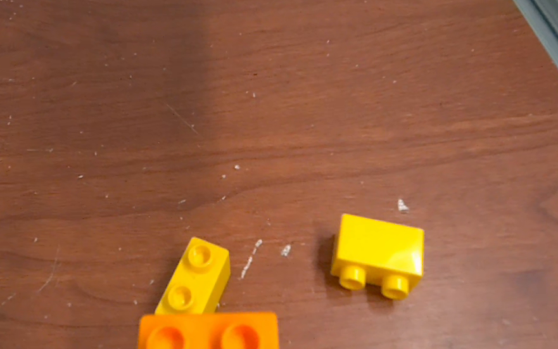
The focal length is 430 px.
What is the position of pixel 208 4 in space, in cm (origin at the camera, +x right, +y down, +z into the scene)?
(-4.3, -9.3, 25.5)

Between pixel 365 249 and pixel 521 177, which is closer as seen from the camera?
pixel 365 249

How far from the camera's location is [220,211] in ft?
0.600

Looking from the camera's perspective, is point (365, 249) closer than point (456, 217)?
Yes

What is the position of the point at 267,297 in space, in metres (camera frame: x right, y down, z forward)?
(-0.005, 0.045, 0.164)

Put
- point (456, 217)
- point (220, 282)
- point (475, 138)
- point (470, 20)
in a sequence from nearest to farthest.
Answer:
point (220, 282)
point (456, 217)
point (475, 138)
point (470, 20)

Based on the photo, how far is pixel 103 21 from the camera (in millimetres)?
244

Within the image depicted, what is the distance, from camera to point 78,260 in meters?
0.168

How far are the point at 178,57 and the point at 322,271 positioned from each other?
0.437 ft

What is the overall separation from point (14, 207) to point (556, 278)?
22.8 cm

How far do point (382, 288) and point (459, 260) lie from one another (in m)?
0.038

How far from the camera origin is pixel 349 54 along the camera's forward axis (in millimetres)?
238

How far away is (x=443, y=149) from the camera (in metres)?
0.208

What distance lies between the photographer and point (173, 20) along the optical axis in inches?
9.72

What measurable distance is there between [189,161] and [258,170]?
0.033 meters

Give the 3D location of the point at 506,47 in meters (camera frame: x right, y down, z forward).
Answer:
(0.119, -0.062, 0.247)

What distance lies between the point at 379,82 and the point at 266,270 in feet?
0.372

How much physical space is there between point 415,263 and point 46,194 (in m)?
0.158

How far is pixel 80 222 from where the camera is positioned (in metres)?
0.177

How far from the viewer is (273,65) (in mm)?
231

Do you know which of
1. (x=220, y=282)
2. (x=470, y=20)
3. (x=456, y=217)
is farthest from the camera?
(x=470, y=20)

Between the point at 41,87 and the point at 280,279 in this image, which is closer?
the point at 280,279

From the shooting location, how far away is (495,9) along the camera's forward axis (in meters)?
0.264
